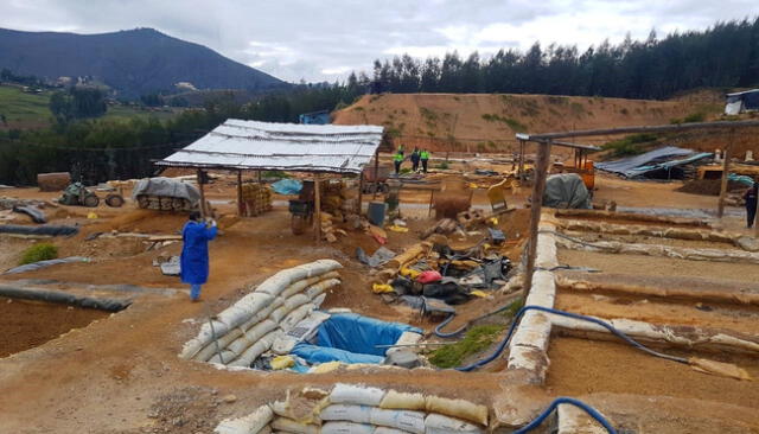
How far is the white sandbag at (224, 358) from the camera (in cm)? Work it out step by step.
Edge pixels: (211, 357), (235, 357)
True size ≈ 33.5 cm
Apparent size = 235 − 211 = 24 px
Focal length ≈ 480 px
Distance = focal length × true size / apparent size = 480 × 33.5 / 24 = 670.0 cm
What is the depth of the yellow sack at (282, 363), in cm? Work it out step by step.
Edge pixels: (269, 363), (294, 360)
True size ≈ 36.4 cm
Apparent size = √((294 − 269)² + (363 − 360)²) = 25 px
Distance = focal length × true size / apparent size = 480 × 36.4 / 25 = 698.9 cm
